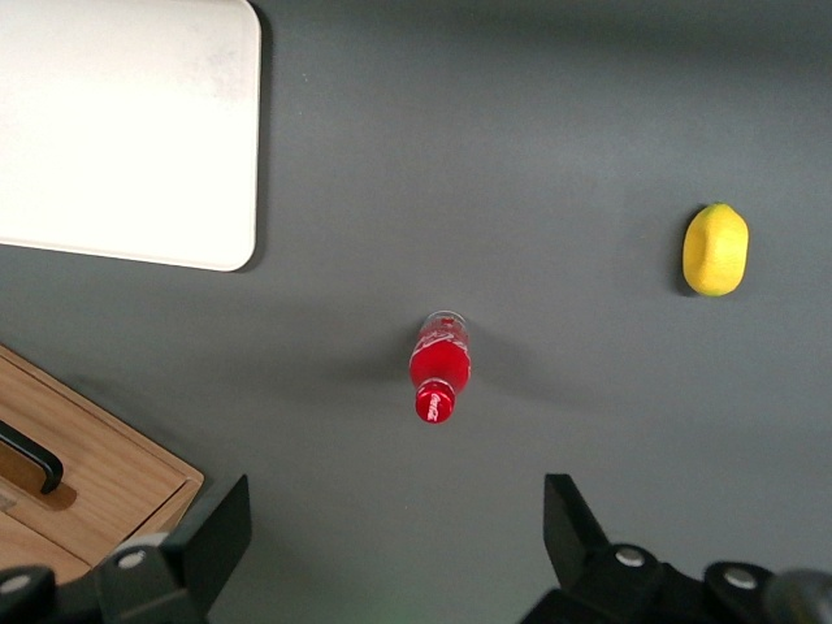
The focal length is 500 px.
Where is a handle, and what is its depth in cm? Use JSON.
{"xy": [24, 445], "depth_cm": 45.9}
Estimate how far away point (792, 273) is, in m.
0.489
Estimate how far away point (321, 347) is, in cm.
55.1
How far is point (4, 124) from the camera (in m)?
0.523
